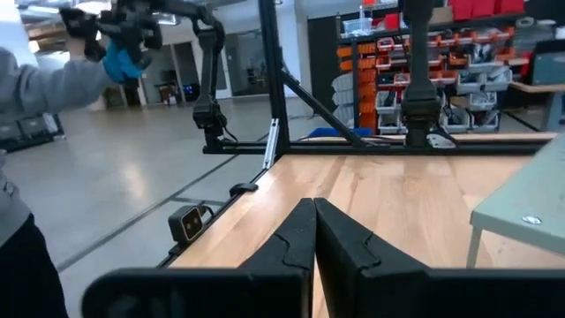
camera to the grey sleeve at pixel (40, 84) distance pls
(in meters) 0.491m
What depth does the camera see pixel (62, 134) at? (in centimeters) 530.4cm
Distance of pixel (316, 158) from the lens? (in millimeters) 771mm
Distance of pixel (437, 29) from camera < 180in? Yes
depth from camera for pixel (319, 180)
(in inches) 25.1in
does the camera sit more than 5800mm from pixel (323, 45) No
